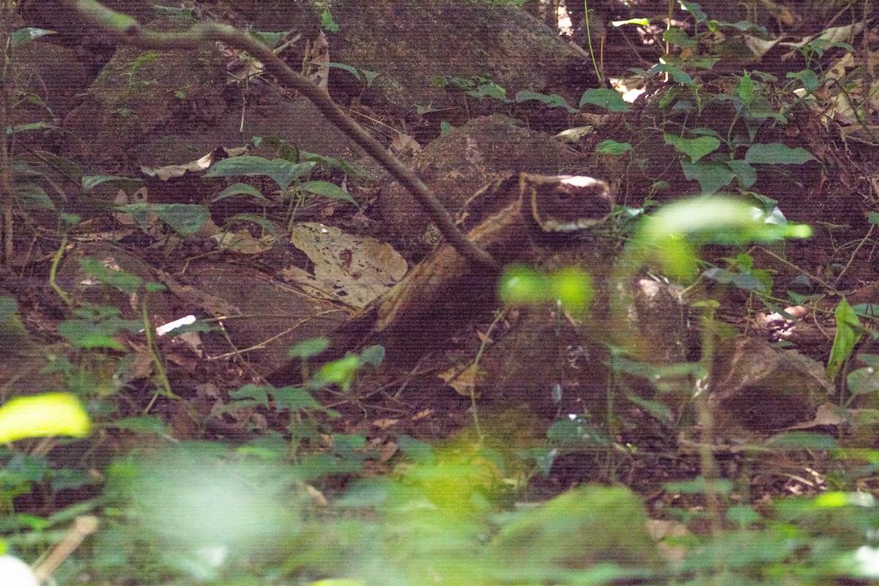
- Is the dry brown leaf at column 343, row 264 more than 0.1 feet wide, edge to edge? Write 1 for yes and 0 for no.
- 1
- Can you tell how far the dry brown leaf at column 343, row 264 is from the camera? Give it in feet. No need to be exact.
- around 5 feet
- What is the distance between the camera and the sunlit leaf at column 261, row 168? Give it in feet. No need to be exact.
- around 4 feet
